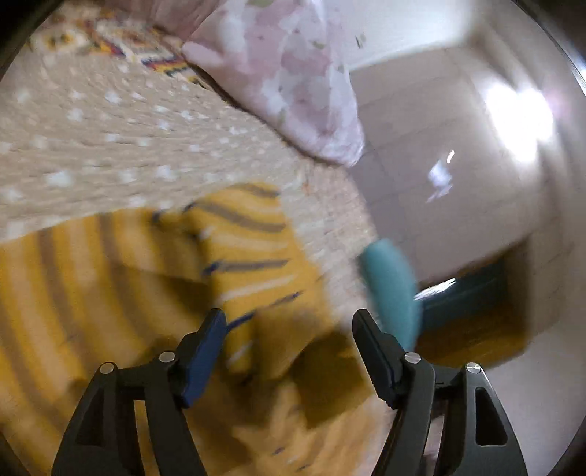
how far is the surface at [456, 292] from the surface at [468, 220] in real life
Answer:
138cm
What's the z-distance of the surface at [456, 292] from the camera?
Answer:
243cm
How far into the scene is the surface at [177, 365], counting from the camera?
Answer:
7cm
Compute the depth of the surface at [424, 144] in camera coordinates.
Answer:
155cm
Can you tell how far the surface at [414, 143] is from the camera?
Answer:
160cm
